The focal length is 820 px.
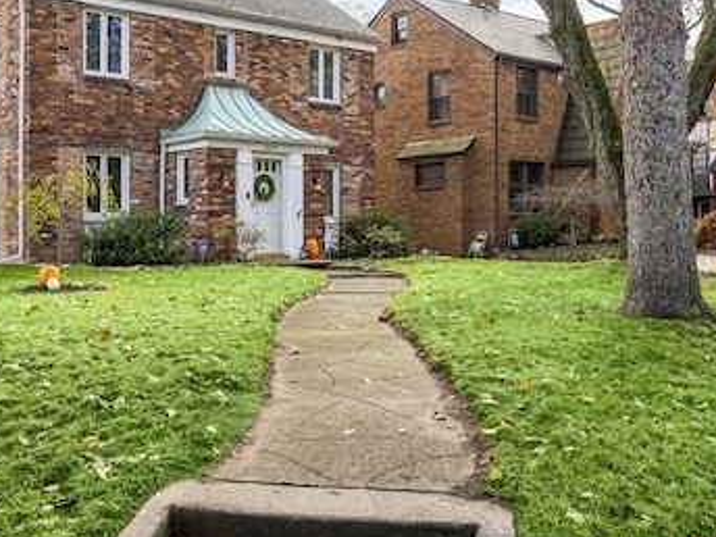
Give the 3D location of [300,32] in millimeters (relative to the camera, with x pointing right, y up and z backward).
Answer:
(-1456, 5961, -20538)

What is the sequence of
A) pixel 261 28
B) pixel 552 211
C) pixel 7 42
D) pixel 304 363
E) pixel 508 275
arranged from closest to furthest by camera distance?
pixel 304 363
pixel 508 275
pixel 7 42
pixel 261 28
pixel 552 211

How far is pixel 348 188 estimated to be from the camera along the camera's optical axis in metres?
21.3

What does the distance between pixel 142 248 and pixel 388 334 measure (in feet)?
29.8

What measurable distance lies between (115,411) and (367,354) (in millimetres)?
2642

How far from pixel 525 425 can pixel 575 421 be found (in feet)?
1.01

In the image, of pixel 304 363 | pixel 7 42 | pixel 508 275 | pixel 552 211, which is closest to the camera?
pixel 304 363

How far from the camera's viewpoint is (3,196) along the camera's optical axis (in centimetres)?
1667

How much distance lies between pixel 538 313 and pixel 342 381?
2.95 metres

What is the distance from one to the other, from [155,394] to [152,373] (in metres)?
0.46

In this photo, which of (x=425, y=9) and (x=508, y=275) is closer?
(x=508, y=275)

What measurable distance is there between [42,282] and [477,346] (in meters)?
6.71

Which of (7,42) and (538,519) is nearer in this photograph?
(538,519)

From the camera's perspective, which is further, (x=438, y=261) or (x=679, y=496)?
(x=438, y=261)

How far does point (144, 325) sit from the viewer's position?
25.1ft

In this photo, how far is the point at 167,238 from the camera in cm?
1650

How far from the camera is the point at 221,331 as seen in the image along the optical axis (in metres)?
7.36

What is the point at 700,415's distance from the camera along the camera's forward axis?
17.4ft

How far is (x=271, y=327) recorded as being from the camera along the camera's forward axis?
8104 millimetres

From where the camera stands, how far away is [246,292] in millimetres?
10562

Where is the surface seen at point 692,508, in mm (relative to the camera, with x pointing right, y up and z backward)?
(1531, -1109, -4049)

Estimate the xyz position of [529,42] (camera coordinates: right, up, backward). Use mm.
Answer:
(5657, 7539, -27968)

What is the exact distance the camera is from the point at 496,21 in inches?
1118
